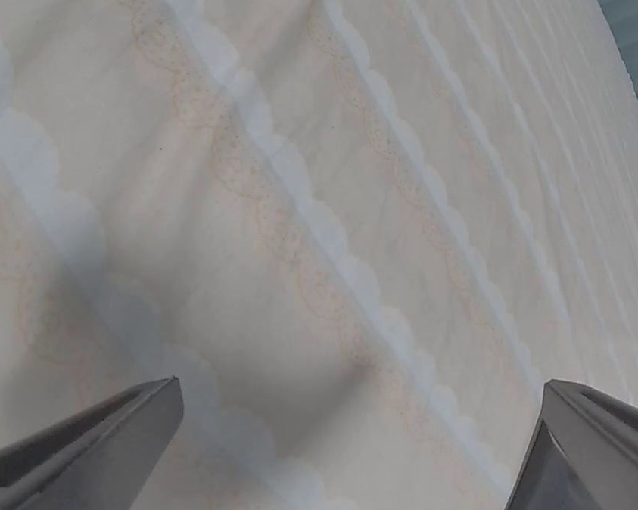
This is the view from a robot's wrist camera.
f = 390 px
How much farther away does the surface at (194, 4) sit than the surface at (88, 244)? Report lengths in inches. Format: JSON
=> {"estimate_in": 1.0}
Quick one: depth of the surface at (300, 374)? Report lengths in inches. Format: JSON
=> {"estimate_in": 5.7}
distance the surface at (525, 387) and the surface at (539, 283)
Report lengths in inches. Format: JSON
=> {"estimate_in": 3.2}
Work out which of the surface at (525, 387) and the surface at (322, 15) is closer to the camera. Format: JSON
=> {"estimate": "surface at (322, 15)"}
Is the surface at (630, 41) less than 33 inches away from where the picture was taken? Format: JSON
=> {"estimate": false}
